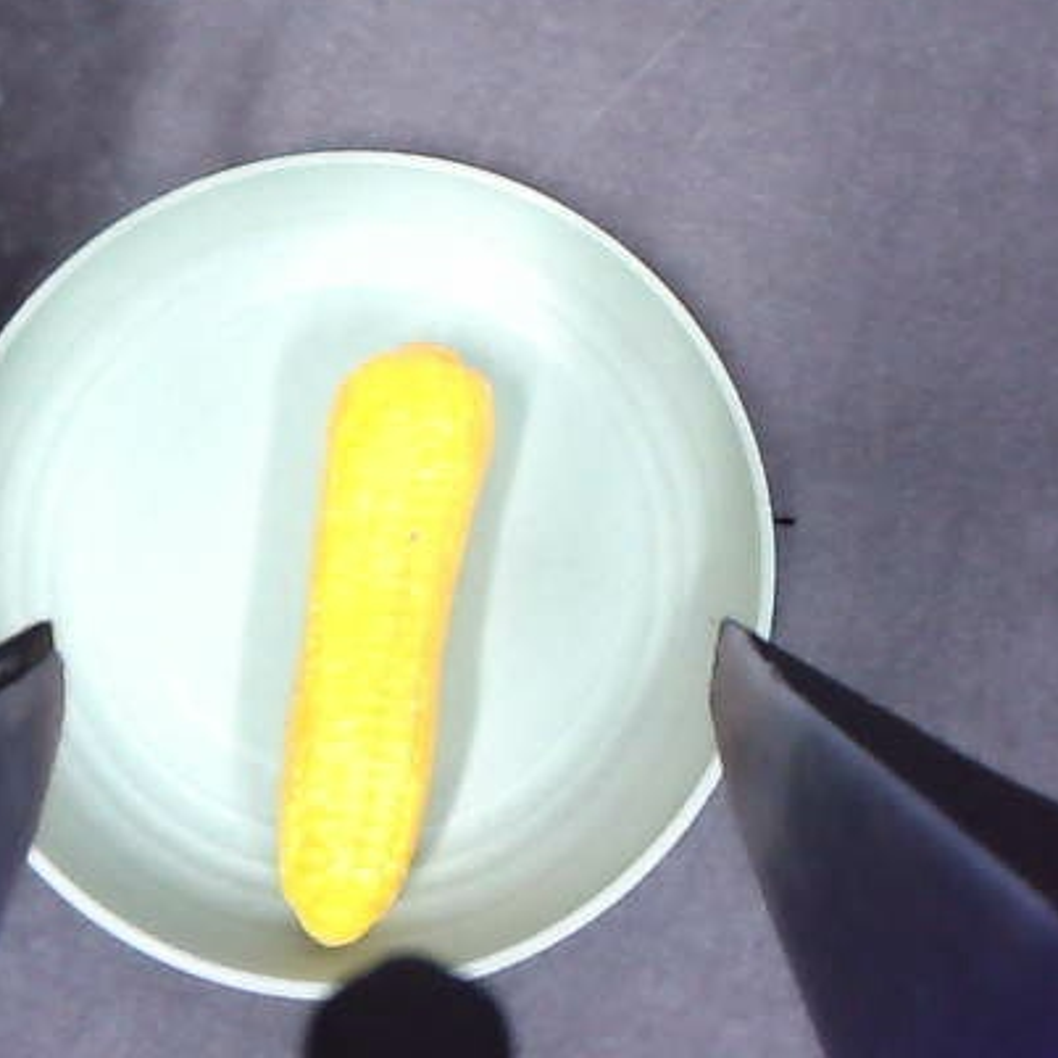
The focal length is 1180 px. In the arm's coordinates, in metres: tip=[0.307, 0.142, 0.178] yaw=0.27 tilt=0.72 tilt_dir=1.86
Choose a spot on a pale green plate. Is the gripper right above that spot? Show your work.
Pale green plate: at (106, 427)
Spot straight below the gripper: (390, 746)
Error right in the image ≈ -0.075 m
Error up in the image ≈ 0.083 m
Image right, in the arm's axes = (cos(yaw), sin(yaw)) = (cos(0.27), sin(0.27)) = (0.964, 0.267)
Image up, in the arm's axes = (-sin(yaw), cos(yaw)) = (-0.267, 0.964)
Move = error right × image right + error up × image up = -0.075 × (0.964, 0.267) + 0.083 × (-0.267, 0.964) = (-0.094, 0.060) m
Goal = tip + move = (0.307, 0.142) + (-0.094, 0.060) = (0.213, 0.202) m
Length of the move = √((-0.094)² + 0.060²) = 0.112 m
Lined up (within 0.02 m)? 0.112 ≥ 0.02, so no
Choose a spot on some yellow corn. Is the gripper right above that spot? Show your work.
Yellow corn: at (385, 625)
Spot straight below the gripper: (390, 746)
Error right in the image ≈ -0.001 m
Error up in the image ≈ 0.026 m
Image right, in the arm's axes = (cos(yaw), sin(yaw)) = (cos(0.27), sin(0.27)) = (0.964, 0.267)
Image up, in the arm's axes = (-sin(yaw), cos(yaw)) = (-0.267, 0.964)
Move = error right × image right + error up × image up = -0.001 × (0.964, 0.267) + 0.026 × (-0.267, 0.964) = (-0.008, 0.025) m
Goal = tip + move = (0.307, 0.142) + (-0.008, 0.025) = (0.299, 0.167) m
Length of the move = √((-0.008)² + 0.025²) = 0.026 m
Lined up (within 0.02 m)? 0.026 ≥ 0.02, so no
